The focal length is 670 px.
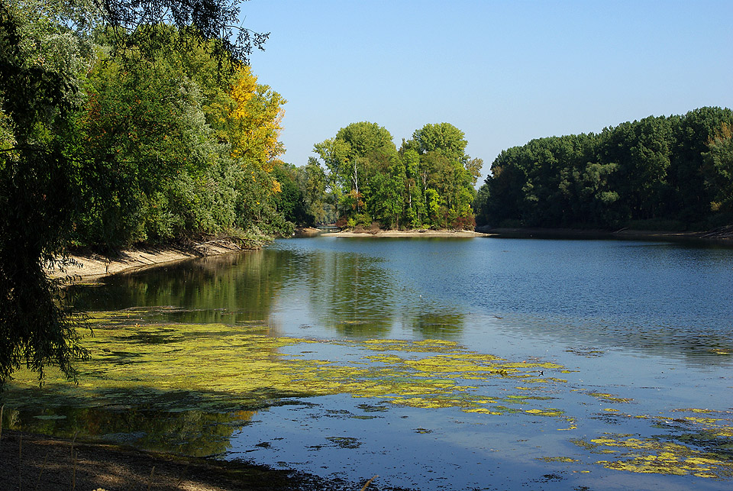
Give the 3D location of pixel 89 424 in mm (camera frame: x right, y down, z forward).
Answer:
(-5401, 3486, 13141)

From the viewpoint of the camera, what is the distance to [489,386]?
56.0 ft

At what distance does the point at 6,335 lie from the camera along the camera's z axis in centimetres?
1037

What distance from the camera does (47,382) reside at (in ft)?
53.4

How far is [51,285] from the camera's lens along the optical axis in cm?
1098

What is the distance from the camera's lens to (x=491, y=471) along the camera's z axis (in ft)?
36.6

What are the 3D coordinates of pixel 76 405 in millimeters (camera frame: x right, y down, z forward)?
(-6148, 3402, 14289)

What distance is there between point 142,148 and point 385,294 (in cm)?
1753

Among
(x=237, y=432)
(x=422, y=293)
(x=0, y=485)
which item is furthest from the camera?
(x=422, y=293)

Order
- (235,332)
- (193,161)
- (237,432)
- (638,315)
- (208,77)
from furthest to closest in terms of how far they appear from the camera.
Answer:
(208,77), (193,161), (638,315), (235,332), (237,432)

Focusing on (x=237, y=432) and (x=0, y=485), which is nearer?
(x=0, y=485)

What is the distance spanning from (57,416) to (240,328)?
1288cm

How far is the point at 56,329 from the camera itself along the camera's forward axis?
35.1 ft

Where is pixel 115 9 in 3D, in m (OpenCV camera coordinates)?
(-5.17, -4.86, 13.88)

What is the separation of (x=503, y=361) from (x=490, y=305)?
50.0ft

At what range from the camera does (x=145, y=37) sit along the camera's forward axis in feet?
50.2

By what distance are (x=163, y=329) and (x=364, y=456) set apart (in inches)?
610

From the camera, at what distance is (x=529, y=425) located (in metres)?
13.6

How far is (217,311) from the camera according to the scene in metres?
31.4

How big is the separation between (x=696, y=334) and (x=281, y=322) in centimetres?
1670

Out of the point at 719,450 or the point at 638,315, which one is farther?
the point at 638,315

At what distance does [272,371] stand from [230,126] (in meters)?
58.9

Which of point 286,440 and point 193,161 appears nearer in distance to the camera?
point 286,440
